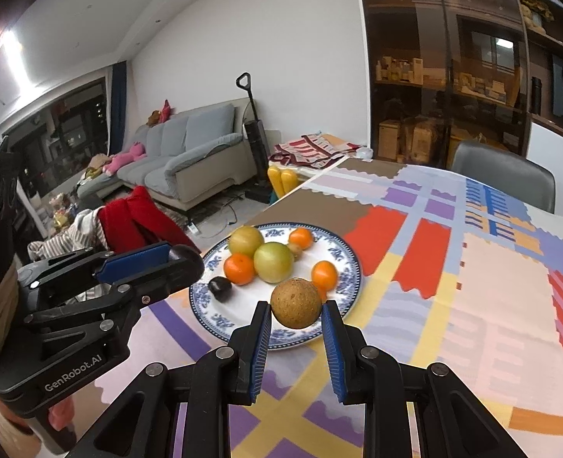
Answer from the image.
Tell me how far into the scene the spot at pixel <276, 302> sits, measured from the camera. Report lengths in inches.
Depth: 4.5 in.

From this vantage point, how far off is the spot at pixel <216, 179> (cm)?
It's roughly 194.7 cm from the lens.

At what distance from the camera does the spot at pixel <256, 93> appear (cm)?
Close to 186.1 cm.

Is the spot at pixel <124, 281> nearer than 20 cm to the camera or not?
yes

